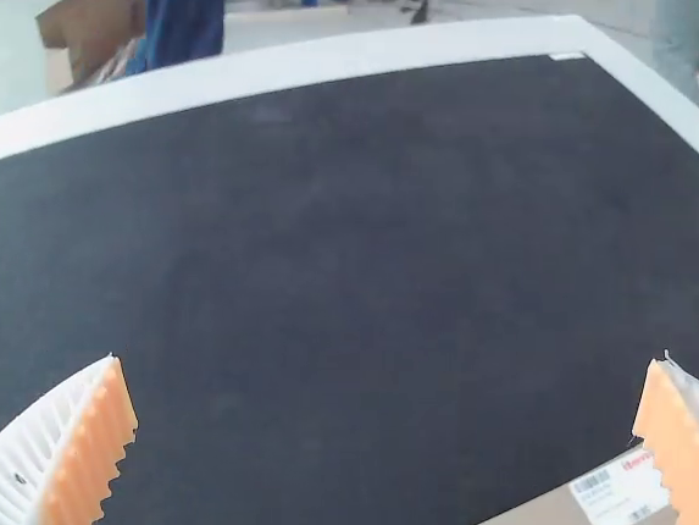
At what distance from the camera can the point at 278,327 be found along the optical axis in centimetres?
58.0

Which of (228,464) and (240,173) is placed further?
(240,173)

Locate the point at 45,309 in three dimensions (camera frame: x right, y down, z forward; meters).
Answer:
(-0.299, 0.045, 0.593)

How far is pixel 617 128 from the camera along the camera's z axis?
835 mm

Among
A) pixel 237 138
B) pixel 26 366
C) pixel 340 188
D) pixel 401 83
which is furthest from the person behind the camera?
pixel 401 83

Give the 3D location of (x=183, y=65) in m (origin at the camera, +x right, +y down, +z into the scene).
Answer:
(-0.260, -0.303, 0.971)

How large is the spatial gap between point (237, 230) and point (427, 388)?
26.4cm

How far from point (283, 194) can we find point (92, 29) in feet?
7.600

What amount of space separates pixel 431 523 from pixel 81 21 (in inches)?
105.58

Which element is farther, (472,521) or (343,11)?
(343,11)

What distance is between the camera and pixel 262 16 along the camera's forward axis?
2812 millimetres

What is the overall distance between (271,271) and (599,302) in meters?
0.310

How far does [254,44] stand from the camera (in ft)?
8.533

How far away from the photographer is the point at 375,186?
72.9 centimetres

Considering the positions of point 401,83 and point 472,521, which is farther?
point 401,83

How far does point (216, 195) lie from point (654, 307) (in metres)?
0.470

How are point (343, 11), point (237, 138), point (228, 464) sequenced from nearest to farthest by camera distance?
point (228, 464) < point (237, 138) < point (343, 11)

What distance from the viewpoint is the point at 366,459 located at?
48.1 cm

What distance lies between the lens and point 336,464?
47.9cm

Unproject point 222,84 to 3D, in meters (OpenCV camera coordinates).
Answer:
(-0.183, -0.252, 0.916)

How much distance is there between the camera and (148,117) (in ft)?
2.796

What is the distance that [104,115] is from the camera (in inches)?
34.14

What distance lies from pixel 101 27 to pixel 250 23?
684 mm
